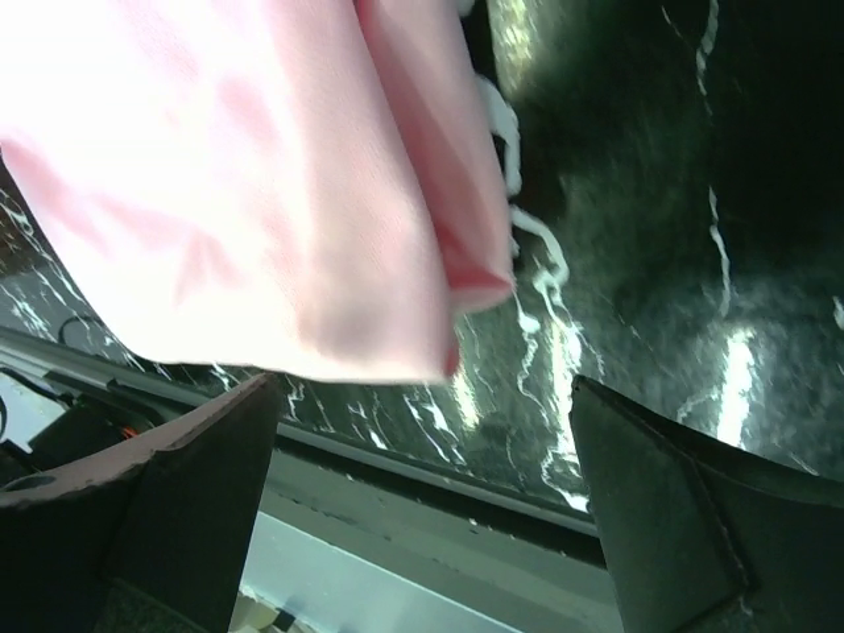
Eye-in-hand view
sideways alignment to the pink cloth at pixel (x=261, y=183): left 43 mm
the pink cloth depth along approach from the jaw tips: 38 mm
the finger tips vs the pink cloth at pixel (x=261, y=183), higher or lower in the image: lower
